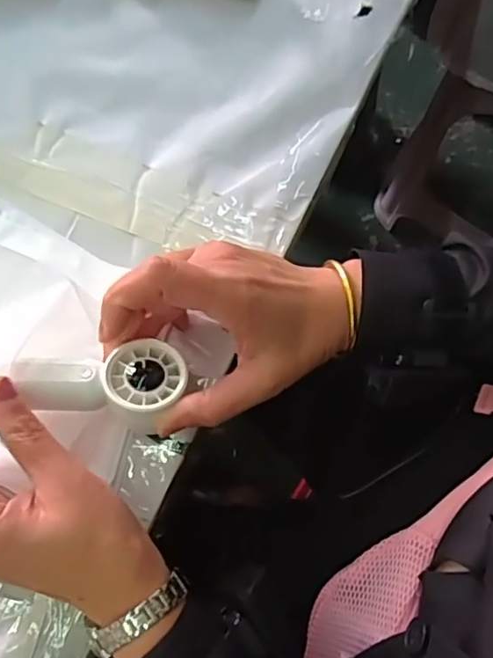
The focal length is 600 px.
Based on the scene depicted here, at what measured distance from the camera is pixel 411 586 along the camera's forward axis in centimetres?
33.6

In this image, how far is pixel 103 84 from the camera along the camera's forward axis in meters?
0.436

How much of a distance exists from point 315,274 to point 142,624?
0.218 meters

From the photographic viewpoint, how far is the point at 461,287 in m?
0.355

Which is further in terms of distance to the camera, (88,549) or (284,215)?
(284,215)

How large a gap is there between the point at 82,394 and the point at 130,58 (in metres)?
0.249

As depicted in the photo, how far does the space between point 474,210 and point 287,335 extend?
0.929m

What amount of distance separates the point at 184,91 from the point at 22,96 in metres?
0.111

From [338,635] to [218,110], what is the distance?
362mm

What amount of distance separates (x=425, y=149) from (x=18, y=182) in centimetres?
83.6

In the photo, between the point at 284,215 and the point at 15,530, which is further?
the point at 284,215

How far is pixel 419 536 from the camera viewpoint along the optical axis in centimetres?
35.2

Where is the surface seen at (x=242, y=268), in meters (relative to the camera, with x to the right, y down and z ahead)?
(-0.001, -0.031, 0.323)

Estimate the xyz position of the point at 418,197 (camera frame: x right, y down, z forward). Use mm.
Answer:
(323, -240, 1125)

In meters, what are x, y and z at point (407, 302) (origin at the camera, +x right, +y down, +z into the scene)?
(0.097, -0.015, 0.356)

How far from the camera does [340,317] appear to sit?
35.3cm

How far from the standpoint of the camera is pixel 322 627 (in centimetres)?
38.2

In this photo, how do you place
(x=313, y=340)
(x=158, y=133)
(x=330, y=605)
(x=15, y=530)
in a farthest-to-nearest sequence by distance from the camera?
1. (x=158, y=133)
2. (x=330, y=605)
3. (x=313, y=340)
4. (x=15, y=530)

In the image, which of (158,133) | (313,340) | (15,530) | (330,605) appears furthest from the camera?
(158,133)

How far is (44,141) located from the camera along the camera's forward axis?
0.426m

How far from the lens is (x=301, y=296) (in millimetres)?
335

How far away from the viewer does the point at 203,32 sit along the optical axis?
448 mm

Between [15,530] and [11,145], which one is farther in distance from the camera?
[11,145]
